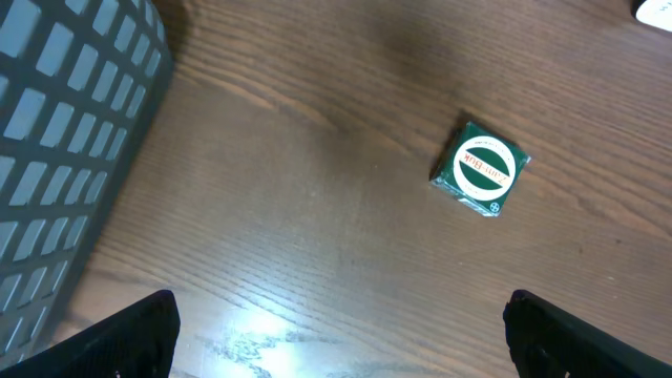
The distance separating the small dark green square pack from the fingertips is 24 centimeters.
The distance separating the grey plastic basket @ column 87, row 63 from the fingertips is 21 centimeters.
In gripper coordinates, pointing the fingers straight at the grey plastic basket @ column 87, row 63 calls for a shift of 15 centimeters left and 5 centimeters up.
